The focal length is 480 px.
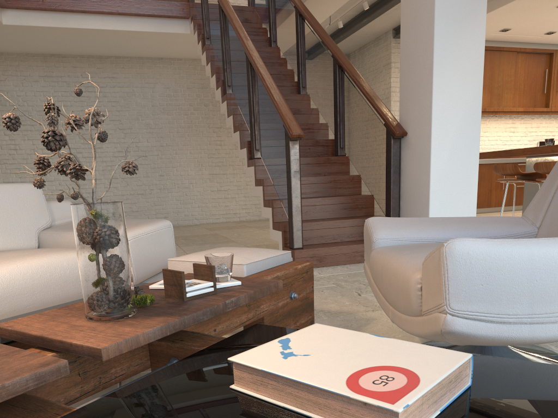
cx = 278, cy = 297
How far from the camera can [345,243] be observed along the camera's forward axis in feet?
13.4

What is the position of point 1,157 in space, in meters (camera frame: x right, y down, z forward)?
(-4.50, -2.28, 7.70)

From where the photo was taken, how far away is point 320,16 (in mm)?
6466

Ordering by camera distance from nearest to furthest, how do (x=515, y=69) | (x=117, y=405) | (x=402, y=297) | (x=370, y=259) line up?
1. (x=117, y=405)
2. (x=402, y=297)
3. (x=370, y=259)
4. (x=515, y=69)

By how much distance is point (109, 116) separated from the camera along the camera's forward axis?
8079 millimetres

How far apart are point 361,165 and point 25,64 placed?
244 inches

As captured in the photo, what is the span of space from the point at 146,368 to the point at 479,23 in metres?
3.63

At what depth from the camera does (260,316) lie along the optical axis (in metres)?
1.71

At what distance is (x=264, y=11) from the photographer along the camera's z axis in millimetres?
6590

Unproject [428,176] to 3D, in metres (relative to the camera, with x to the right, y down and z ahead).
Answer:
(1.15, -0.93, 3.65)

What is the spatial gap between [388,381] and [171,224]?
6.92 ft

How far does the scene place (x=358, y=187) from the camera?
183 inches

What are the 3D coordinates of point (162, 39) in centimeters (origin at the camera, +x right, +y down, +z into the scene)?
(-176, -388, 714)

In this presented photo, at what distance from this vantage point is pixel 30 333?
107 centimetres

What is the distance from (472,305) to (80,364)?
0.95 metres

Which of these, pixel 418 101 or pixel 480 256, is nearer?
pixel 480 256

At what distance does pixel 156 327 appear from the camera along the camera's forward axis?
1068mm

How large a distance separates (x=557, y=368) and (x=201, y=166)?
850 cm

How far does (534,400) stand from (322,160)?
429 cm

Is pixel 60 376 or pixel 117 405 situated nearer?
pixel 117 405

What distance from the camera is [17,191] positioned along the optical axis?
2.62 metres

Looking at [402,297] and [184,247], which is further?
[184,247]

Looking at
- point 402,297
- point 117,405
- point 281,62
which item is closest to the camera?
point 117,405
